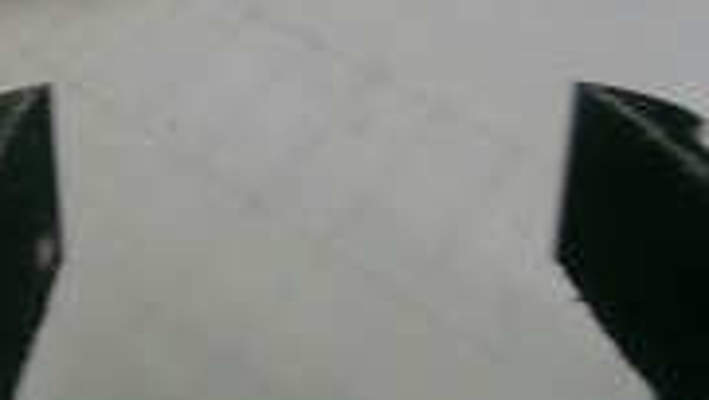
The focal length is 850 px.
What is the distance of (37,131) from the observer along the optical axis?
9.4 centimetres

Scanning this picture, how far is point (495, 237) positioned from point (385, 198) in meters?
0.02

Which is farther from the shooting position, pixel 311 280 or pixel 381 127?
pixel 381 127

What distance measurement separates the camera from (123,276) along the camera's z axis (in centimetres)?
17.7

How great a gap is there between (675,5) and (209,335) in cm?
14.9

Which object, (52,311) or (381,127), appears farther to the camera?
(381,127)

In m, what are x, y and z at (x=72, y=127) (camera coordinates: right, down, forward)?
(-0.069, -0.017, 0.200)

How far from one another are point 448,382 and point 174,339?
0.174 feet

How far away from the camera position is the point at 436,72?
0.705 ft

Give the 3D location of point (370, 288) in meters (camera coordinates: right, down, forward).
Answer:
(0.002, 0.018, 0.179)

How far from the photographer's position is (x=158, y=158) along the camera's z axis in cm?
19.5

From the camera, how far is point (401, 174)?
19.6 cm

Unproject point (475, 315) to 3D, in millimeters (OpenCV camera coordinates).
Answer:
(23, 22, 176)

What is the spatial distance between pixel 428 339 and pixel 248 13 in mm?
102

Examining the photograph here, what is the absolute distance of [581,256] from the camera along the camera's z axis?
0.11m

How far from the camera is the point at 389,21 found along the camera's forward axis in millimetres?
225

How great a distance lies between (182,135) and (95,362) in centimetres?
5.9

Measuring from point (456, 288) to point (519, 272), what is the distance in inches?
0.53

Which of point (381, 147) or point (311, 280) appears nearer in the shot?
point (311, 280)

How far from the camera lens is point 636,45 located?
223 millimetres

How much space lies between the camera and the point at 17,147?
0.283 feet
